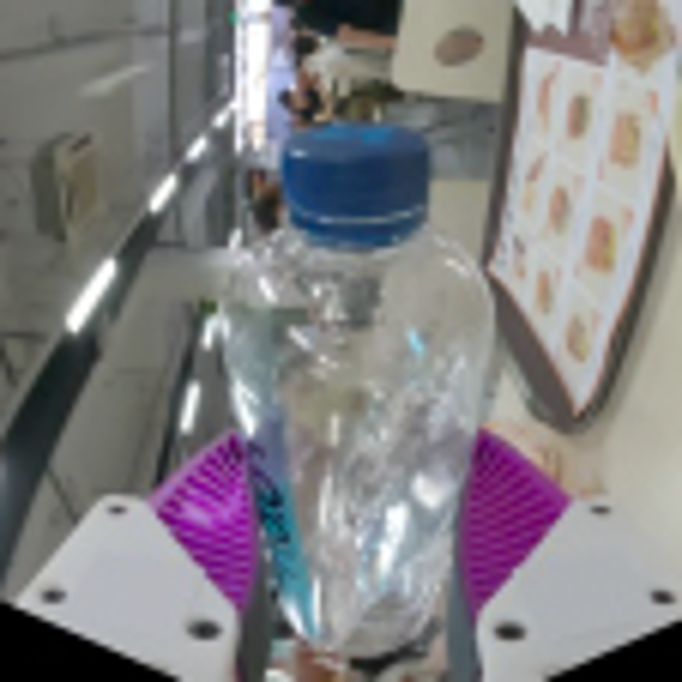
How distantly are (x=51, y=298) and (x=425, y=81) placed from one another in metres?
4.850

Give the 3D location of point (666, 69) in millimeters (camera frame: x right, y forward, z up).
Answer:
(211, 257, 163)

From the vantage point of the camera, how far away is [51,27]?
3.659 metres

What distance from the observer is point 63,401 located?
4.232m

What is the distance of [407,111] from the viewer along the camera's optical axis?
3956 mm

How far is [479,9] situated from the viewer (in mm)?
561

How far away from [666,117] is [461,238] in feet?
1.637

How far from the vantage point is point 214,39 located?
6.116m

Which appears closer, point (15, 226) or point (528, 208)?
point (528, 208)

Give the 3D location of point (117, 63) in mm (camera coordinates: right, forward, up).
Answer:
(-2611, 4990, 3001)

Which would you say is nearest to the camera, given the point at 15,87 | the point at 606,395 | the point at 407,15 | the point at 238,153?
the point at 606,395

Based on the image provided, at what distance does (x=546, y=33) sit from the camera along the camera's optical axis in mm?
409

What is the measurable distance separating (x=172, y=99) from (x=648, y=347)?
7.434 m

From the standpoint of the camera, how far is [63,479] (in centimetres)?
480.4

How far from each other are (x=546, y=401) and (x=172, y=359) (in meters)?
7.517

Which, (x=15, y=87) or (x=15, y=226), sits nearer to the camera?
(x=15, y=87)

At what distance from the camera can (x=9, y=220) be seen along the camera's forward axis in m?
3.887

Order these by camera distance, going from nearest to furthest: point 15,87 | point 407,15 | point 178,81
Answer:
point 407,15 → point 15,87 → point 178,81

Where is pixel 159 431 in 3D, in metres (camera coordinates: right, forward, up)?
(-2.490, 6.988, -1.341)

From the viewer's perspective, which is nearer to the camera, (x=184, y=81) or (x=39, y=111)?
(x=39, y=111)

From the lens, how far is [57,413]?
4145 millimetres

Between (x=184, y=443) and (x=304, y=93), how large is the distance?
201.52 inches

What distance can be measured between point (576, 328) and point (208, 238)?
7.633 m
